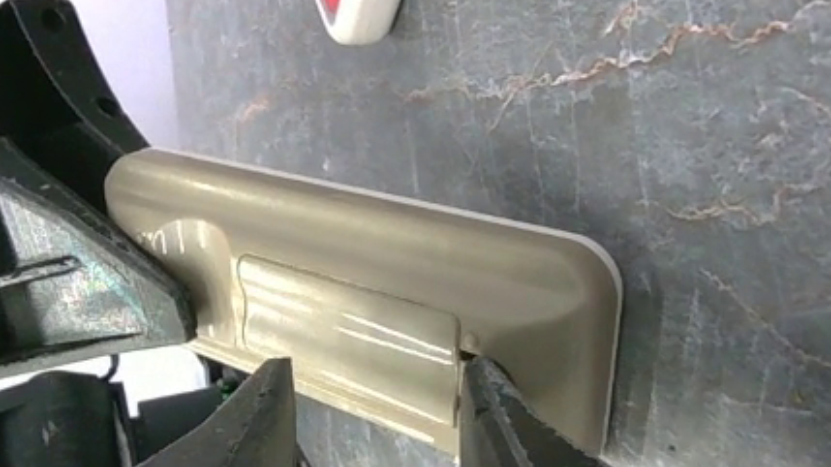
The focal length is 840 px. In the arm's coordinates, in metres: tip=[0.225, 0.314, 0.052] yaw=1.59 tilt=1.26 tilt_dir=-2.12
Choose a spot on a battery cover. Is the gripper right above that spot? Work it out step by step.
Battery cover: at (351, 322)
Going straight down, the gripper lands at: (580, 338)
Gap right in the image ≈ -0.020 m
Gap up in the image ≈ 0.001 m
Image right, in the arm's axes = (cos(yaw), sin(yaw)) = (cos(1.59), sin(1.59)) = (-0.019, 1.000)
Image up, in the arm's axes = (-sin(yaw), cos(yaw)) = (-1.000, -0.019)
Move = gap right × image right + gap up × image up = -0.020 × (-0.019, 1.000) + 0.001 × (-1.000, -0.019) = (-0.001, -0.020) m
Goal = tip + move = (0.225, 0.314) + (-0.001, -0.020) = (0.224, 0.294) m
Distance to move = √((-0.001)² + (-0.020)²) = 0.02002 m
Lined up (within 0.02 m)? 0.02002 ≥ 0.02, so no
